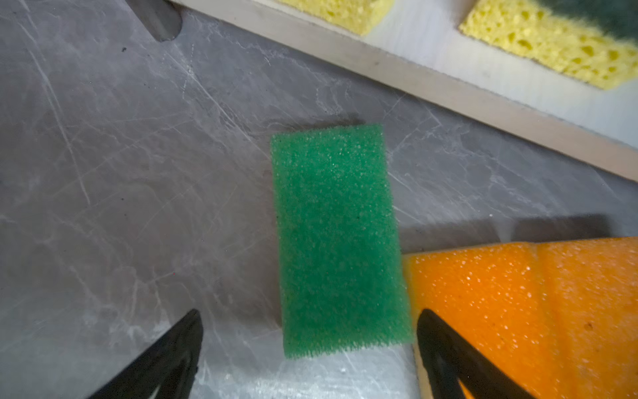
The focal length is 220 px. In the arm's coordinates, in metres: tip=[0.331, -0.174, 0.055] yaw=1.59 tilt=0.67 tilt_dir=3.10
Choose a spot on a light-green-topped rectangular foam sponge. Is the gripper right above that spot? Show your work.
Light-green-topped rectangular foam sponge: at (344, 297)
Spot straight below the gripper: (307, 309)
Offset right in the image ≈ 0.019 m
Offset up in the image ≈ 0.006 m
Image right, in the arm's axes = (cos(yaw), sin(yaw)) = (cos(1.59), sin(1.59)) = (-0.019, 1.000)
Image up, in the arm's axes = (-sin(yaw), cos(yaw)) = (-1.000, -0.019)
Move = offset right × image right + offset up × image up = 0.019 × (-0.019, 1.000) + 0.006 × (-1.000, -0.019) = (-0.006, 0.019) m
New position = tip + move = (0.331, -0.174) + (-0.006, 0.019) = (0.325, -0.155) m
Distance to move = √((-0.006)² + 0.019²) = 0.01992 m
Lined up (within 0.02 m)? 0.01992 < 0.02, so yes
